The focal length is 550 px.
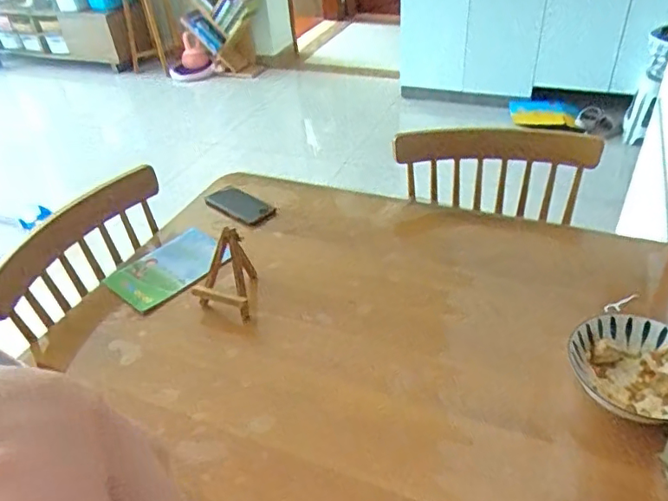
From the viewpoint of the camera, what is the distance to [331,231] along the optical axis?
1148mm

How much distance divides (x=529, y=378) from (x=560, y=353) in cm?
7.5

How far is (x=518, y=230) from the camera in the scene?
1119 mm

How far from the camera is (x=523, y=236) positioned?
1.10 m

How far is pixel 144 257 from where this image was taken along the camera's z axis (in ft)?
3.46

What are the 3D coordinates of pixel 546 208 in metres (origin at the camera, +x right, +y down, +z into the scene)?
(0.440, -0.087, 1.136)

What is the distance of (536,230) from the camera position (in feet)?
3.66

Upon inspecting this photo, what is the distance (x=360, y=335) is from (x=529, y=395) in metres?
0.27

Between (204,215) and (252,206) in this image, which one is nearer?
(204,215)

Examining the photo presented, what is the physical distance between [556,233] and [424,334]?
41.1 centimetres

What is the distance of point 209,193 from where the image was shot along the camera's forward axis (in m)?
1.22

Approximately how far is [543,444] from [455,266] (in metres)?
0.38

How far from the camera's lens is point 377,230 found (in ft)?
3.67

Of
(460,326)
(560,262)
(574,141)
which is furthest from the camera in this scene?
(574,141)

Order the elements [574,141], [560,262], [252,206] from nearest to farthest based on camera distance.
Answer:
[560,262]
[574,141]
[252,206]

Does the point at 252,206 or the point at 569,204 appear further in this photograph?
the point at 252,206

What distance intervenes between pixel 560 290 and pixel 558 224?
20.3 cm

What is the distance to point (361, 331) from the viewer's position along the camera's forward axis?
0.88 m

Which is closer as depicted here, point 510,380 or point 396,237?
point 510,380

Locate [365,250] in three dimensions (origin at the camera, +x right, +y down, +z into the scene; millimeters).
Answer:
(60, -1, 1063)

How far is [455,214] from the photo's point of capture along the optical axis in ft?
3.79

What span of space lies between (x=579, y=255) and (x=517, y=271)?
0.13 metres

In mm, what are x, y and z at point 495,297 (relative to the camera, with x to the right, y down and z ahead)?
(277, 81, 941)
